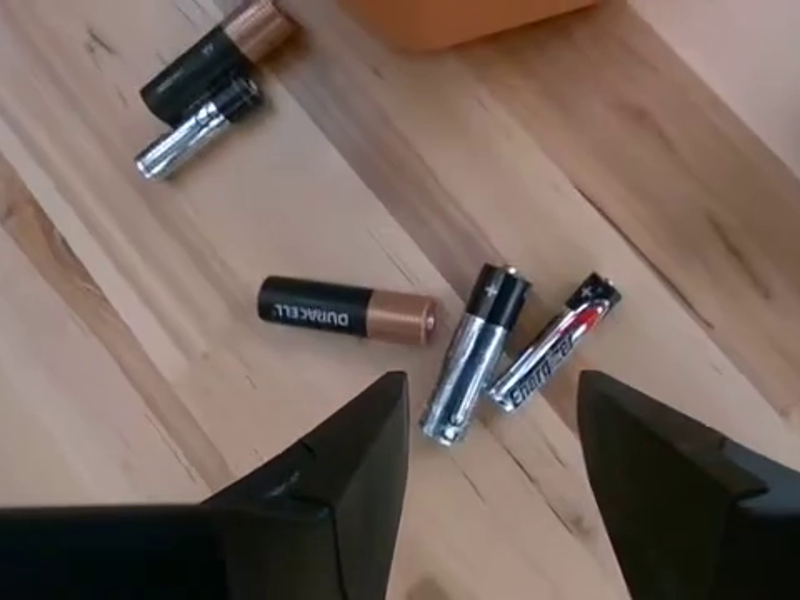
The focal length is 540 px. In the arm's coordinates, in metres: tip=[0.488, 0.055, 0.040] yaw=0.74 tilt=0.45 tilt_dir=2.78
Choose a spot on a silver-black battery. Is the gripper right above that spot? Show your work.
Silver-black battery: at (500, 289)
Going straight down, the gripper lands at: (518, 377)
Gap right in the image ~ -0.004 m
Gap up in the image ~ 0.022 m
Image right, in the arm's axes = (cos(yaw), sin(yaw)) = (cos(0.74), sin(0.74)) = (0.738, 0.674)
Image up, in the arm's axes = (-sin(yaw), cos(yaw)) = (-0.674, 0.738)
Move = gap right * image right + gap up * image up = -0.004 * (0.738, 0.674) + 0.022 * (-0.674, 0.738) = (-0.018, 0.014) m
Goal = tip + move = (0.488, 0.055) + (-0.018, 0.014) = (0.470, 0.069) m
Distance to move = sqrt((-0.018)**2 + 0.014**2) = 0.023 m
Lined up (within 0.02 m)? 0.023 >= 0.02, so no
